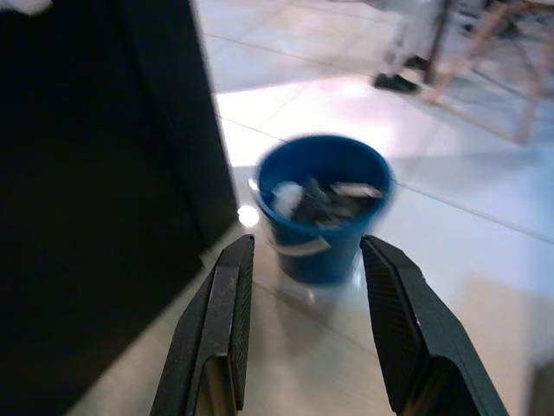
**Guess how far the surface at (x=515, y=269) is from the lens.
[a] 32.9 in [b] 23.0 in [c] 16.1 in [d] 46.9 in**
a

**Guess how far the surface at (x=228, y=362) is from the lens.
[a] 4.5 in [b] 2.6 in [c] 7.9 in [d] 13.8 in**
b

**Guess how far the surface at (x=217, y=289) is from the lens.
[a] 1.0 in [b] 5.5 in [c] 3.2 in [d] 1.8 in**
c

